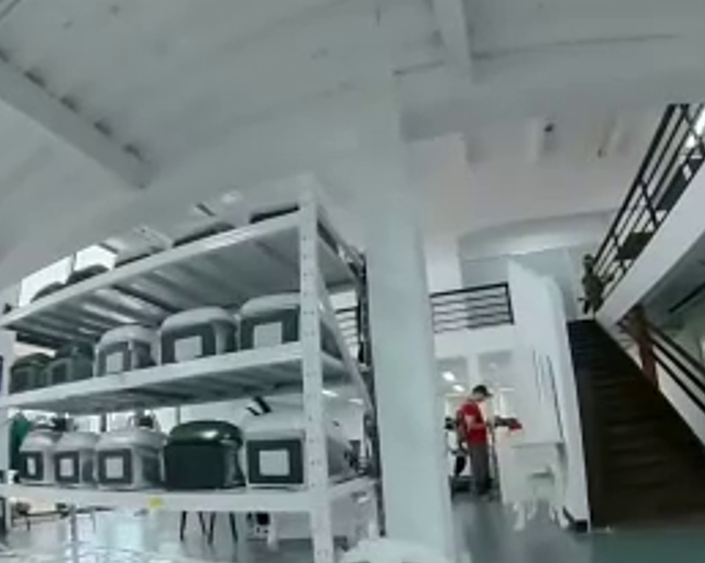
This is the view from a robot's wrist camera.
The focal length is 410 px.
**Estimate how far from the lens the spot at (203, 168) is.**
2.423 m

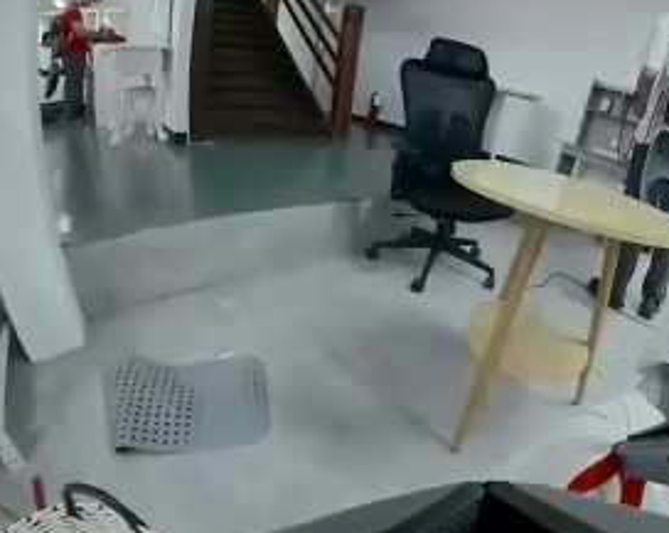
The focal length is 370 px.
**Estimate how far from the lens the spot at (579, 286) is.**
1.818 m

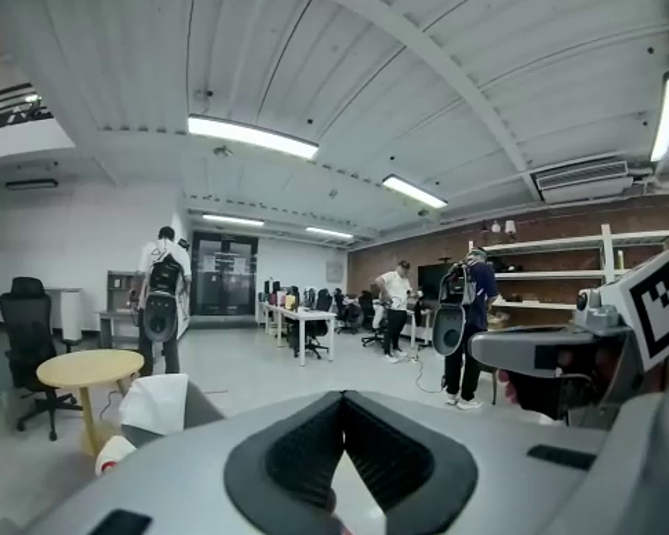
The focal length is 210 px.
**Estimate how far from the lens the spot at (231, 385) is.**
2.017 m

